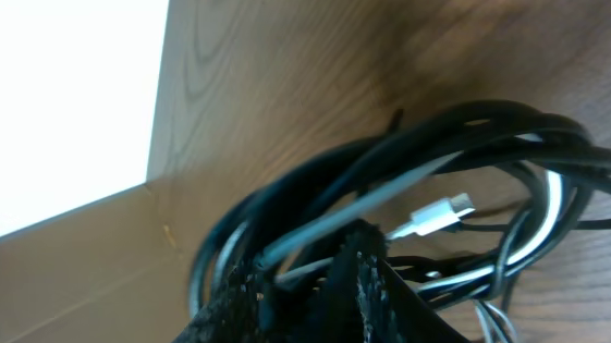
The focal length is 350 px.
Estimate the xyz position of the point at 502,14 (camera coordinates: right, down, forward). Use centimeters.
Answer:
(10.9, -8.7, 19.6)

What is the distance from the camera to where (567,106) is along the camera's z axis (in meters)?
0.189

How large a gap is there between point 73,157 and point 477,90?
736 millimetres

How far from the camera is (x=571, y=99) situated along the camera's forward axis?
18.7cm

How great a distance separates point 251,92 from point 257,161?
0.302ft

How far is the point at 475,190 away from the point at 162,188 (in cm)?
74.0

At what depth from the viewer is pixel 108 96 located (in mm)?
591

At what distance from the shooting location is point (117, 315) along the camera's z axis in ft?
2.639

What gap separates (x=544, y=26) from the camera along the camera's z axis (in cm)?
18.5

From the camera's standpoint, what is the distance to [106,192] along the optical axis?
87.9 cm

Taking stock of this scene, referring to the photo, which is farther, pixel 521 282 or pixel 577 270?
pixel 521 282

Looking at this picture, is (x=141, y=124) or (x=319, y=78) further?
(x=141, y=124)

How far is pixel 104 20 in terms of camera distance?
0.459m

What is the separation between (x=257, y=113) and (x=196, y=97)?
0.160 meters

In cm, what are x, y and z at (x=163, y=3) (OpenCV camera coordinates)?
(-20.0, -23.7, 48.6)

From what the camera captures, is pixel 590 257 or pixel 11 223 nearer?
pixel 590 257

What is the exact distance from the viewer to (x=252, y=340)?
6.3 cm
